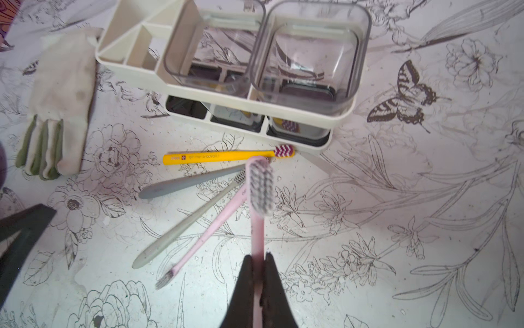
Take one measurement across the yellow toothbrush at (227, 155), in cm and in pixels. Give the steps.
Actual size: about 17.7 cm
Edges: (162, 160), (294, 150)
Size in pixels = sqrt((294 - 162)^2 + (160 - 150)^2) = 132 px
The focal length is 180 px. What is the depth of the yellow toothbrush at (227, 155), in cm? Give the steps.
Distance from the camera = focal length * actual size / size in pixels = 180 * 17.7 / 132 = 24.1 cm
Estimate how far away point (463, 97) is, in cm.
21.2
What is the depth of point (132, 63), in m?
0.164
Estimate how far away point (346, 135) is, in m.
0.226
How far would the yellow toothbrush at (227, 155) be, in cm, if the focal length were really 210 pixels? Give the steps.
Distance from the camera = focal length * actual size / size in pixels = 210 * 17.7 / 132 = 28.2 cm
